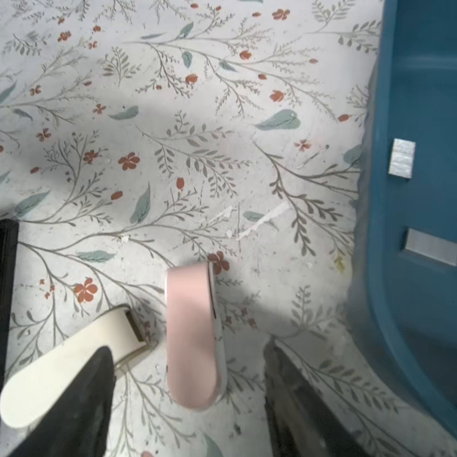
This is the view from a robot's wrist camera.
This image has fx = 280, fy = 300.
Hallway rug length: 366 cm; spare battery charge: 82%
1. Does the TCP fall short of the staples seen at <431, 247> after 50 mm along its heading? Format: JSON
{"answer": true}
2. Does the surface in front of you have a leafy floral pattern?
Yes, it does.
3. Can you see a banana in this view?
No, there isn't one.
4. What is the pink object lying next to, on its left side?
The pink object is next to a cream-coloured object with rounded ends.
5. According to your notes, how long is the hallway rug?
366 cm
